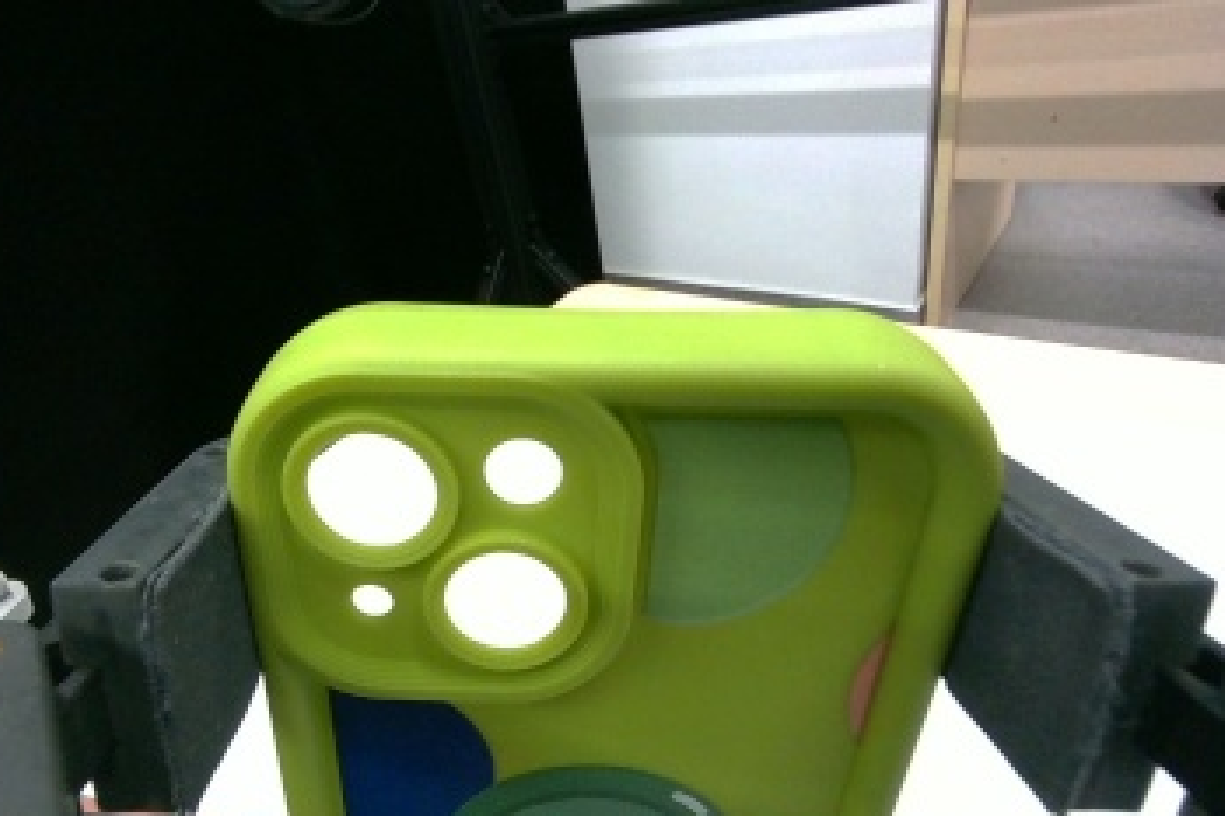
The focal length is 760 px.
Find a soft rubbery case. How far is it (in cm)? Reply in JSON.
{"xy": [610, 523], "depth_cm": 7.6}
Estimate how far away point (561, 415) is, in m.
0.07
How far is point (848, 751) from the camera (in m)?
0.09
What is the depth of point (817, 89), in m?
1.35
